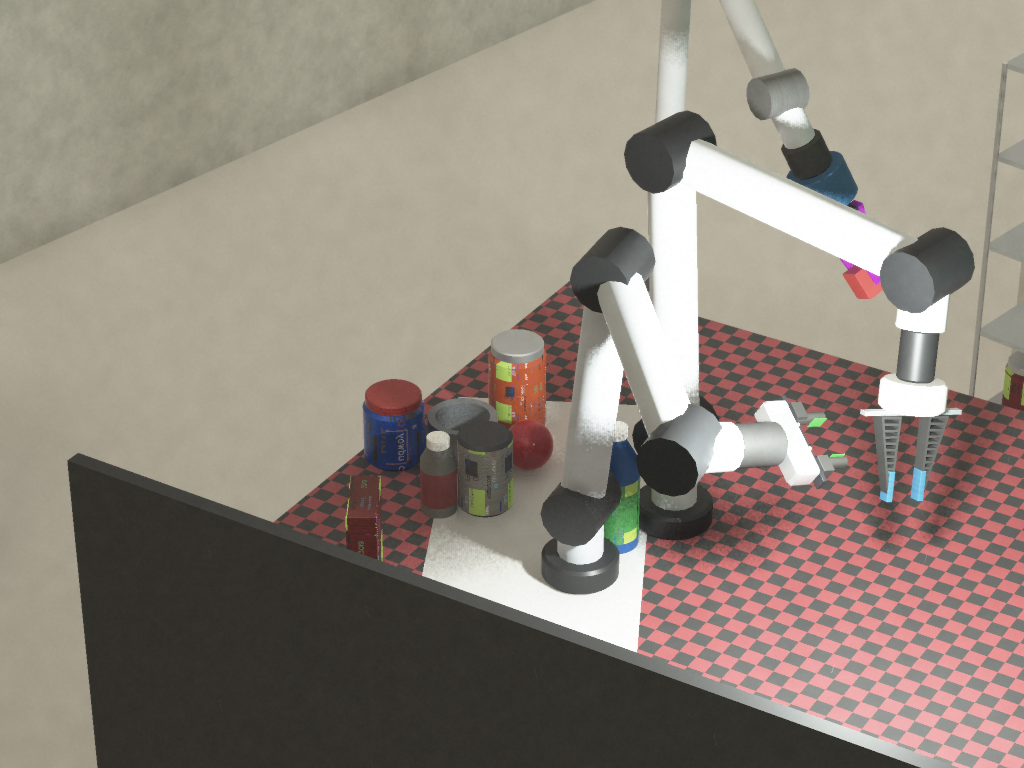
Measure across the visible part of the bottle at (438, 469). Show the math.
True size ≈ 12.0 cm
Edges: (438, 431), (438, 518)
Size in the image = 518 - 431 = 87 px
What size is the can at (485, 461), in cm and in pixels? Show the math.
True size ≈ 12.6 cm
Edges: (485, 421), (485, 516)
Size in the image = 516 - 421 = 95 px
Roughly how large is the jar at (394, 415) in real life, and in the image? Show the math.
True size ≈ 12.4 cm
Edges: (394, 379), (394, 470)
Size in the image = 470 - 379 = 91 px
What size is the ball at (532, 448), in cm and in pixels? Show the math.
True size ≈ 6.5 cm
Edges: (529, 420), (535, 468)
Size in the image = sqrt((535 - 529)^2 + (468 - 420)^2) = 48 px
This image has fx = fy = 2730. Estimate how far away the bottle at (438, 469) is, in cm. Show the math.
Depth = focal length * true size / size in the image = 2730 * 12.0 / 87 = 376.6 cm
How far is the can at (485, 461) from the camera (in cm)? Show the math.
Depth = focal length * true size / size in the image = 2730 * 12.6 / 95 = 362.1 cm
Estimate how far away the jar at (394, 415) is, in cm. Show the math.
Depth = focal length * true size / size in the image = 2730 * 12.4 / 91 = 372.0 cm
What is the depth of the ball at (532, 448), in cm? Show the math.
Depth = focal length * true size / size in the image = 2730 * 6.5 / 48 = 369.7 cm
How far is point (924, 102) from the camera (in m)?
6.648
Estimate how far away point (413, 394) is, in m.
3.698
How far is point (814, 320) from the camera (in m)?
5.729
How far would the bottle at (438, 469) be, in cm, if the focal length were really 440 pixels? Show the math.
Depth = focal length * true size / size in the image = 440 * 12.0 / 87 = 60.7 cm
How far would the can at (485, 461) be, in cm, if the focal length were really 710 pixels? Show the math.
Depth = focal length * true size / size in the image = 710 * 12.6 / 95 = 94.2 cm
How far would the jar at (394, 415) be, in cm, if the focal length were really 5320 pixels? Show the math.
Depth = focal length * true size / size in the image = 5320 * 12.4 / 91 = 724.9 cm
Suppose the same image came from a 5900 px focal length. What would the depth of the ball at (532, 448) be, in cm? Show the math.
Depth = focal length * true size / size in the image = 5900 * 6.5 / 48 = 799.0 cm
